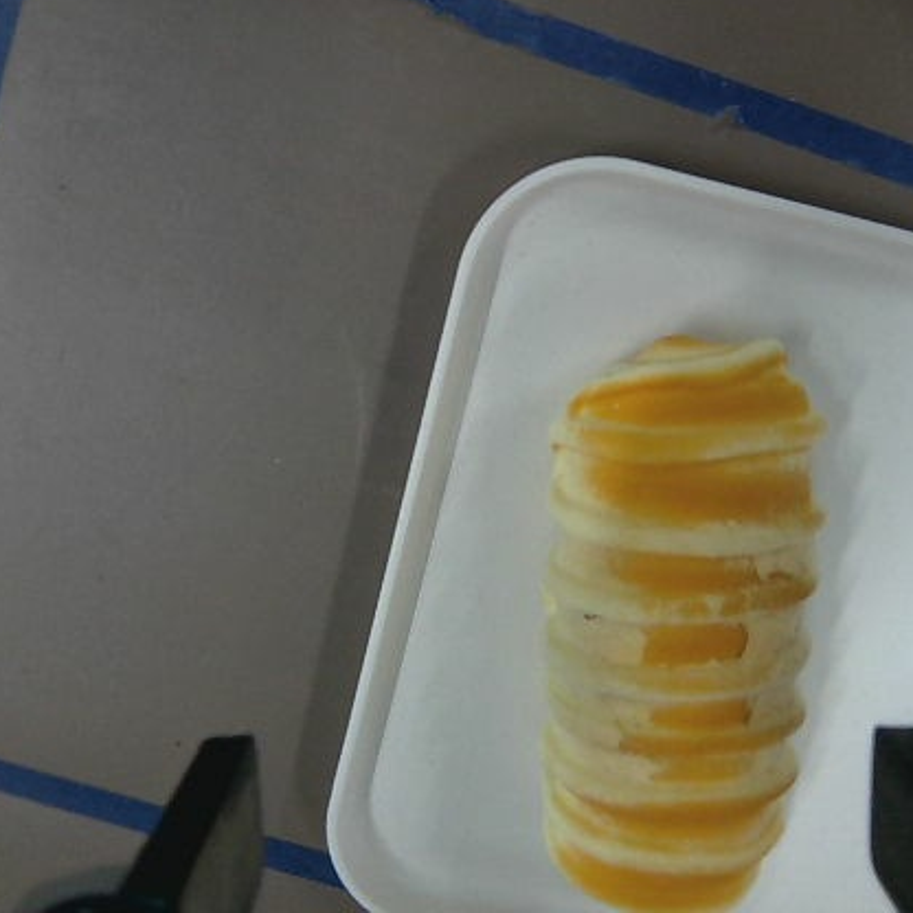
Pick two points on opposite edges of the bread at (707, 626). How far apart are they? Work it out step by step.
Physical span: about 6.2 cm
Opposite edges: (548, 617), (806, 632)
Apparent span = sqrt((806 - 548)^2 + (632 - 617)^2) = 258 px
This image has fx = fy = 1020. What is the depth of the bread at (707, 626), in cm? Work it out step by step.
Depth = focal length * physical span / apparent span = 1020 * 6.2 / 258 = 24.5 cm
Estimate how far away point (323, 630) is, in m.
0.279
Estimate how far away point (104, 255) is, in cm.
25.5
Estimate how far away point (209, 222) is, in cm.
25.3
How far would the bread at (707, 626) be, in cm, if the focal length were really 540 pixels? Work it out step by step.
Depth = focal length * physical span / apparent span = 540 * 6.2 / 258 = 13.0 cm
